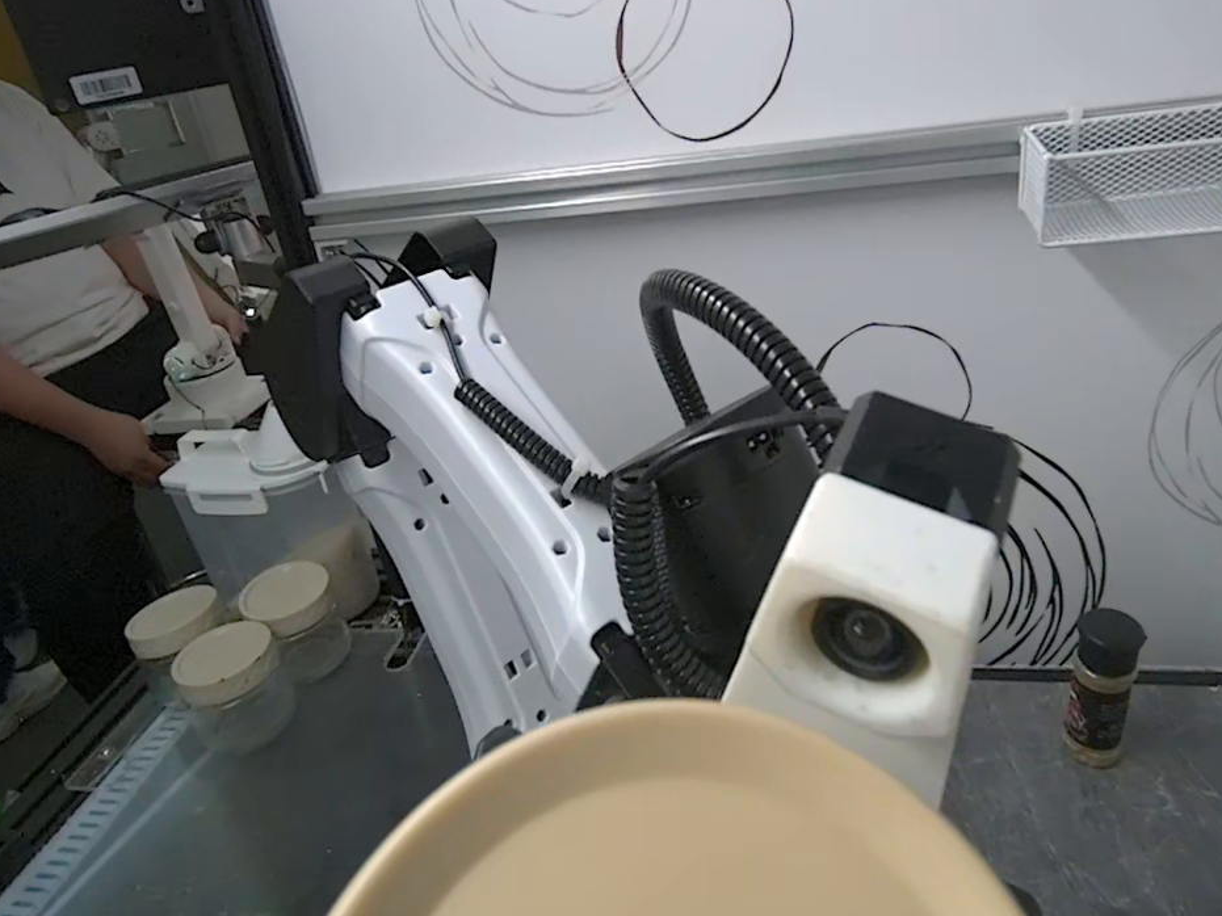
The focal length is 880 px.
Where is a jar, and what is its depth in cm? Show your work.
Location: (285, 599)
Endpoints: (265, 570), (339, 664)
Size in the image = √((339 − 265)² + (664 − 570)²) = 120 px
Real size ≈ 10.6 cm
Depth = focal length × real size / size in the image = 880 × 10.6 / 120 = 77.7 cm
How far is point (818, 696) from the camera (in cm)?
14.9
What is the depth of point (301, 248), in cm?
70.8
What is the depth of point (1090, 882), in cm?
55.8
